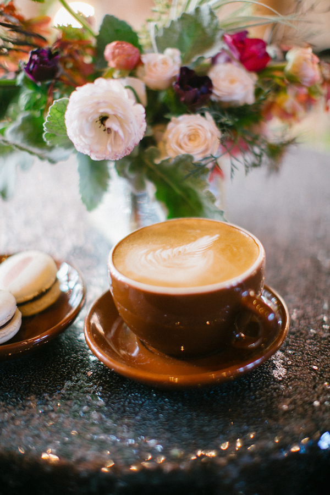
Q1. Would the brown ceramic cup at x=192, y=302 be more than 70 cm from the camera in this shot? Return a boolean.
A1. false

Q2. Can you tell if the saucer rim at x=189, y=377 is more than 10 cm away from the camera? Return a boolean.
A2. true

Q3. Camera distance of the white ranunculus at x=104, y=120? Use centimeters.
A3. 42.9 cm

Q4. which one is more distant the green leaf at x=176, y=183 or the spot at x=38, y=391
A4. the green leaf at x=176, y=183

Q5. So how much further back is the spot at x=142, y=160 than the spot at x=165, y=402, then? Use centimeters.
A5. 14.6 cm

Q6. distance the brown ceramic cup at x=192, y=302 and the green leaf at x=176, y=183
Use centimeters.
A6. 18.7 cm

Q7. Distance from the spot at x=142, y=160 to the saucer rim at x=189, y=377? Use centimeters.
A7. 24.6 cm

